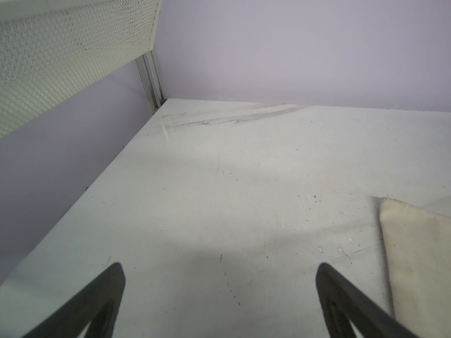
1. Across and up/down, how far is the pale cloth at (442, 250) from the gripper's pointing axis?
right 19.6 cm, then down 4.9 cm
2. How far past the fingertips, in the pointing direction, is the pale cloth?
5.5 cm
